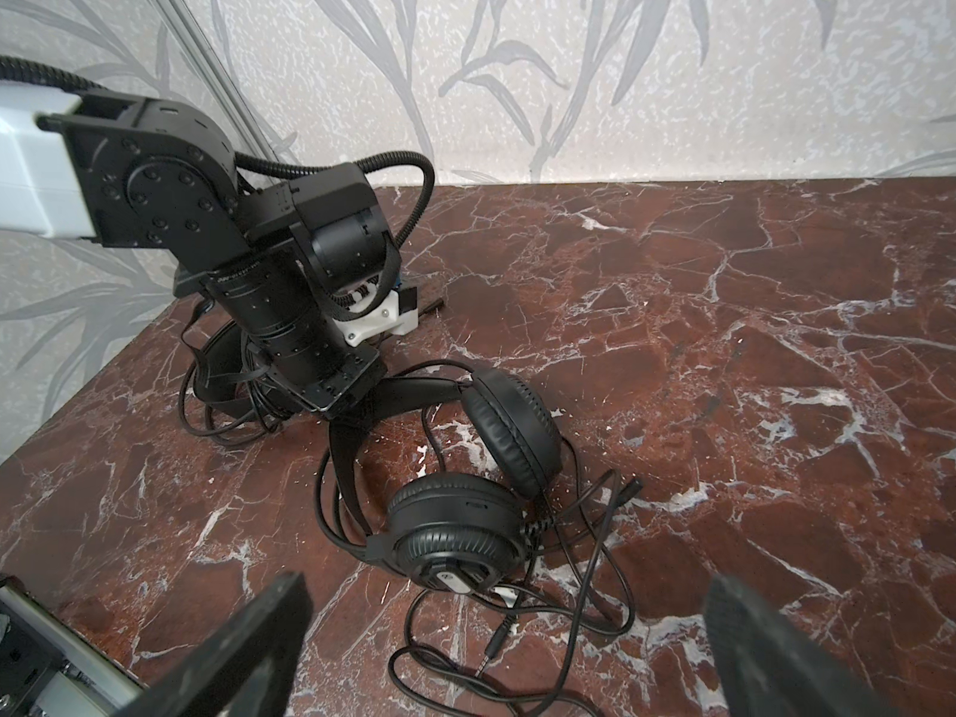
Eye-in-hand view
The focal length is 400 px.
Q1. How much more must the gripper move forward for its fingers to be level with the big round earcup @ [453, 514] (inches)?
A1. Looks like 4.6 inches.

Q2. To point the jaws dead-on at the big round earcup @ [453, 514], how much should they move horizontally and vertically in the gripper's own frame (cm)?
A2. The gripper should go 2.6 centimetres left and 10.0 centimetres down.

